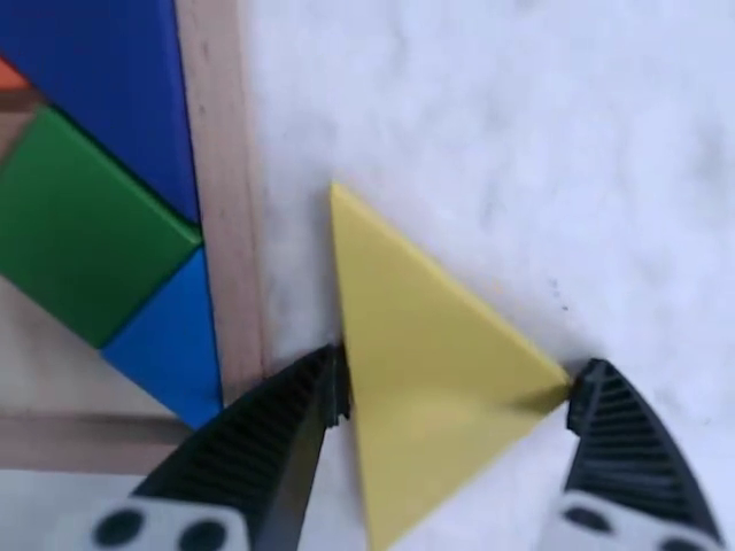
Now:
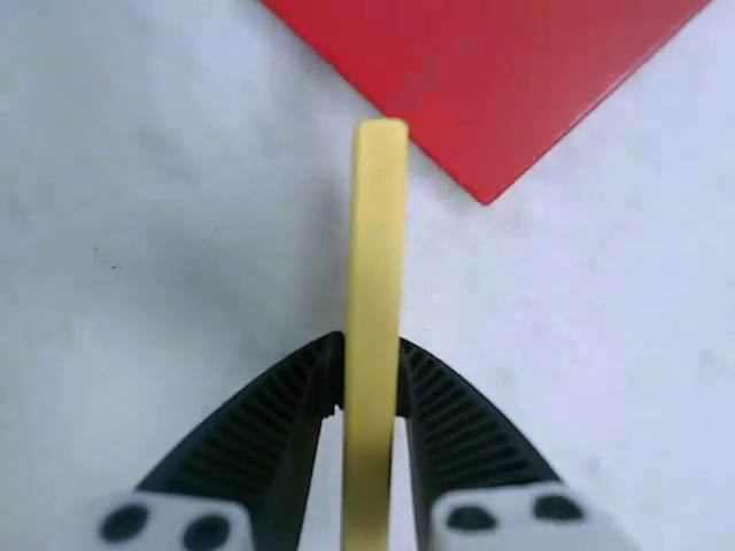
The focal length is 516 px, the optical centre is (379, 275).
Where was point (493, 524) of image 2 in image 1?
on the gripper
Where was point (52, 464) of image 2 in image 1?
[327, 506]
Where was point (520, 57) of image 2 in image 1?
out of view
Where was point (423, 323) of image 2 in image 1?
out of view
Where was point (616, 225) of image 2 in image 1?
out of view
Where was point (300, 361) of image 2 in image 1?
on the gripper
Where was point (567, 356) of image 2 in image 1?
out of view
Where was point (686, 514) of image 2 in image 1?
out of view
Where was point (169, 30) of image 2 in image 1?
out of view
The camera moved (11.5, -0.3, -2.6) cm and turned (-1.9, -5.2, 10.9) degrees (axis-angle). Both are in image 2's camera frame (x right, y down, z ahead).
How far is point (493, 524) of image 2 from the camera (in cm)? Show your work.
In image 1: it moves with the camera, so can't triangulate
Depth by eye ≈ 7.2 cm
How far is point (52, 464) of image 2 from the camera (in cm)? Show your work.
In image 1: (327, 506)
Lens distortion: small
With the camera's turn undone = (327, 506) rotated by (1.9, 5.2, -10.9) degrees = (416, 487)
Disparity in x = 416 - 52 = 364 px
Pixels from centre = 416 - 379 = 37 px
Depth = (focal length · move right - pixels from centre · move ahead) / disparity = (516 · 11.5 - 37 · (-2.6)) / 364 = (5934 - (-96.2)) / 364 = 6030.2 / 364 = 16.6 cm
